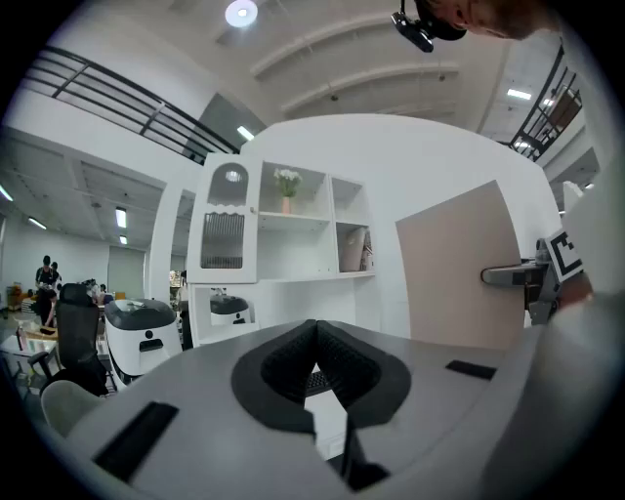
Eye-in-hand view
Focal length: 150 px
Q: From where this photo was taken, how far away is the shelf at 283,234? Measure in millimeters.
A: Depth: 940 mm.
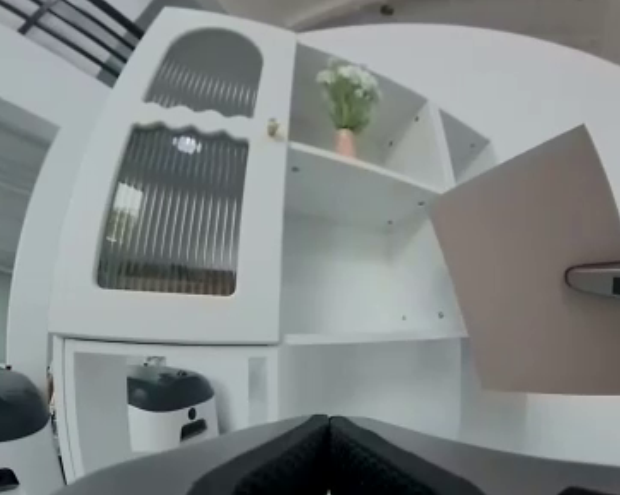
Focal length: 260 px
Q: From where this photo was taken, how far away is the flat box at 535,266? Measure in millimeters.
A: Depth: 250 mm.
